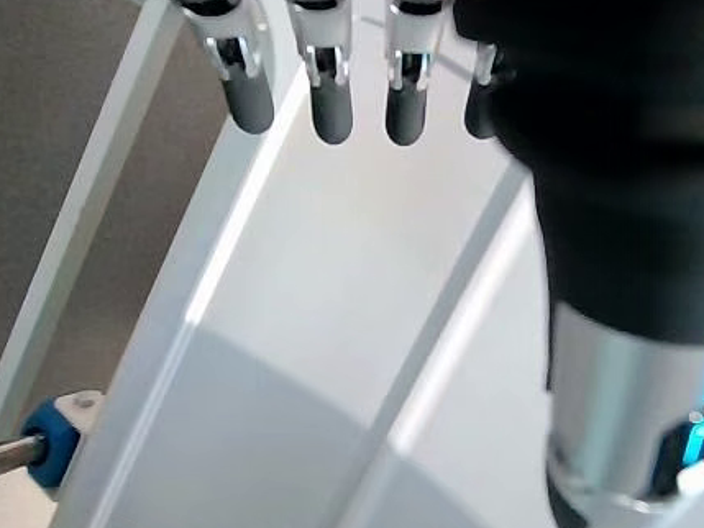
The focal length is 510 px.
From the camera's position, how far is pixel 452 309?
0.796 feet

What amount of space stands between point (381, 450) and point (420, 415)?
0.03 m

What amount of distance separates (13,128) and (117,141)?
17.9 centimetres

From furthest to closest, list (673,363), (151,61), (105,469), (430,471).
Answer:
(151,61)
(105,469)
(430,471)
(673,363)

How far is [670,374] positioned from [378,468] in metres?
0.20

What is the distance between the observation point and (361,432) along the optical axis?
251 mm

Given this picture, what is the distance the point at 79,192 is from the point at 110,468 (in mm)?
453

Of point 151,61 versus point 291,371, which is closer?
point 291,371

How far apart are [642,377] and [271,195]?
0.24m

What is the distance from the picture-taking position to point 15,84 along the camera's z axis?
27.88 inches

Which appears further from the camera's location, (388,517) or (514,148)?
(388,517)

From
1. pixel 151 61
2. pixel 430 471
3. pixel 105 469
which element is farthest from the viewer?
pixel 151 61

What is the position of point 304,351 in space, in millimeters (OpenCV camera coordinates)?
(-25, 46, 266)

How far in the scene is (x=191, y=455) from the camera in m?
0.28

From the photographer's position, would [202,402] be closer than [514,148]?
No

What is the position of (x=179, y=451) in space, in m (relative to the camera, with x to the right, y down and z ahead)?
(-0.096, 0.105, 0.287)

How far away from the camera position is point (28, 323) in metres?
0.67

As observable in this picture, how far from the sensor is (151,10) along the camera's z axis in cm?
63.5

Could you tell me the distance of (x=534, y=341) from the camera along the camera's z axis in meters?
0.23

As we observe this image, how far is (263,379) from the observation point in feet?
0.90

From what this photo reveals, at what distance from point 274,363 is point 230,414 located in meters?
0.04

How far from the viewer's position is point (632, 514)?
0.07 m

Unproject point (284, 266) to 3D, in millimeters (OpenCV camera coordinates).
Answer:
(-35, 2, 276)
